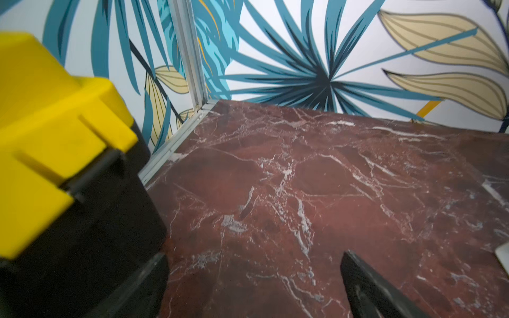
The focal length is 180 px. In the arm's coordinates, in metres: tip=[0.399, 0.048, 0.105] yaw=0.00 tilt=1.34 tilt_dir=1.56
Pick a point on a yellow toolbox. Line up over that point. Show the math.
Yellow toolbox: at (55, 124)
Spot straight below the gripper: (251, 307)
Error right in the image: about -0.088 m
Error up in the image: about 0.028 m
Image right, in the arm's axes = (cos(yaw), sin(yaw)) = (cos(0.00), sin(0.00)) = (1.000, 0.000)
Image up, in the arm's axes = (-sin(yaw), cos(yaw)) = (0.000, 1.000)
Move = error right * image right + error up * image up = -0.088 * (1.000, 0.000) + 0.028 * (0.000, 1.000) = (-0.088, 0.028) m
Goal = tip + move = (0.399, 0.048) + (-0.088, 0.028) = (0.311, 0.076) m
Distance to move = sqrt((-0.088)^2 + 0.028^2) = 0.092 m
Lined up before the move (within 0.02 m)? 0.092 >= 0.02, so no
